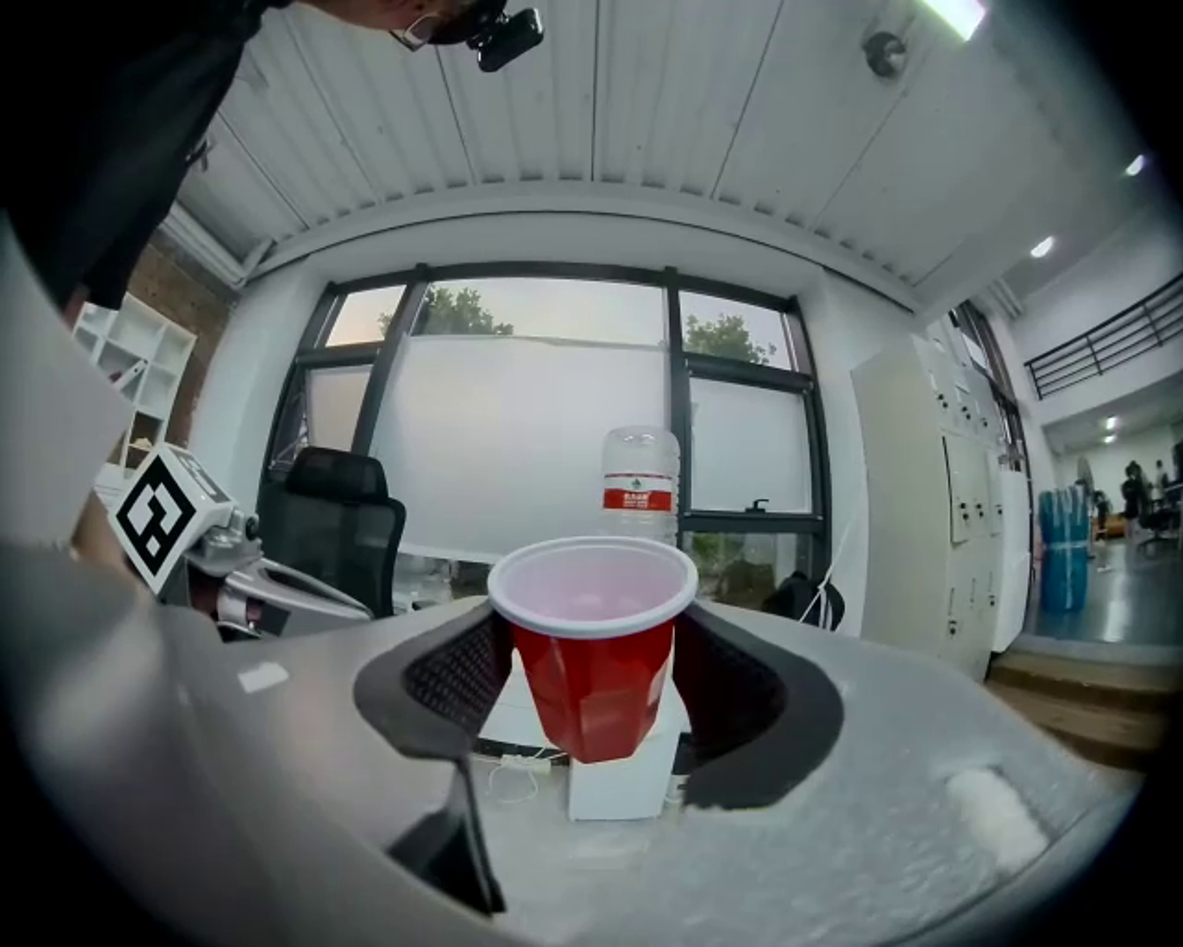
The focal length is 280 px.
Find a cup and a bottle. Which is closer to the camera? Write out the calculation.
Cup: at (573, 646), depth ≈ 7.2 cm
Bottle: at (642, 459), depth ≈ 75.7 cm
Comparison: 7.2 < 75.7
Closer: cup
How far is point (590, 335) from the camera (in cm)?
145.4
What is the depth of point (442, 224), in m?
1.210
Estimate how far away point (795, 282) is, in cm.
137.9
